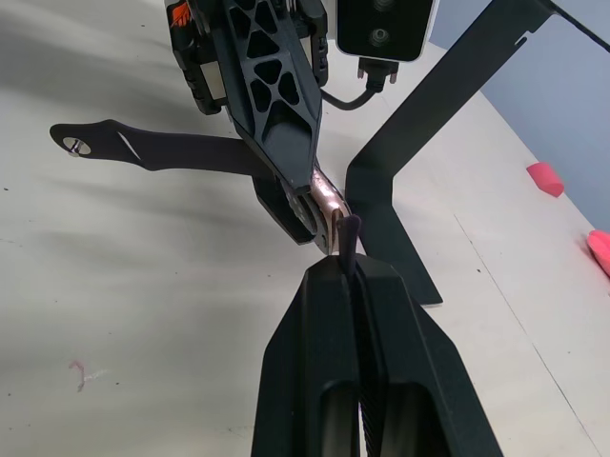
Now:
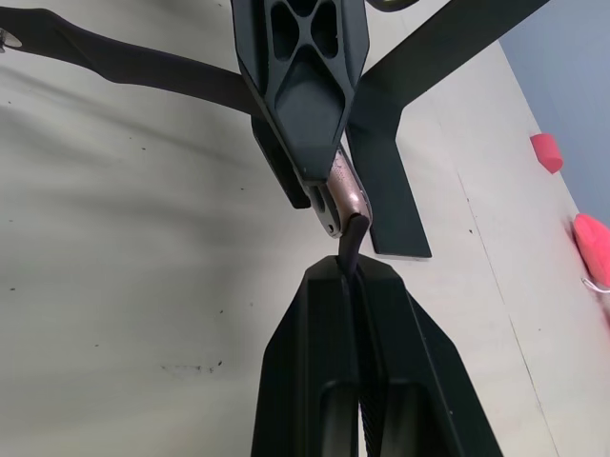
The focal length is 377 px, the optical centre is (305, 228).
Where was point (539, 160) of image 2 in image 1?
[540, 187]
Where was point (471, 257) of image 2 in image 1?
[482, 294]
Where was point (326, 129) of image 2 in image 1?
moved
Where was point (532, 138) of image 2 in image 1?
[528, 169]
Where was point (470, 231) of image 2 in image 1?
[478, 271]
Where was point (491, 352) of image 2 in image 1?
[519, 381]
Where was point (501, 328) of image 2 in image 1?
[526, 357]
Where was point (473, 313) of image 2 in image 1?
[493, 347]
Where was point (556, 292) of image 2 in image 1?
[581, 313]
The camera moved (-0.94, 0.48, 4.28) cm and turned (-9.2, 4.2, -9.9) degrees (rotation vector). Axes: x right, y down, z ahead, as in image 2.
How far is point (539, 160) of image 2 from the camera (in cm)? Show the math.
In image 1: (540, 187)
Lens distortion: small
With the camera's turn undone = (540, 187) rotated by (9.2, -4.2, 9.9) degrees = (516, 166)
Disparity in x = 516 - 539 = -23 px
Pixels from centre = 516 - 305 = 211 px
Depth = (focal length * move right - pixels from centre * move ahead) / disparity = (377 * (-0.94) - 211 * 4.28) / (-23) = (-354.38 - 903.08) / (-23) = -1257.46 / (-23) = 54.7 cm
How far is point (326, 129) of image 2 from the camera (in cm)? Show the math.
In image 1: it moved, so can't triangulate
Depth: about 7.8 cm
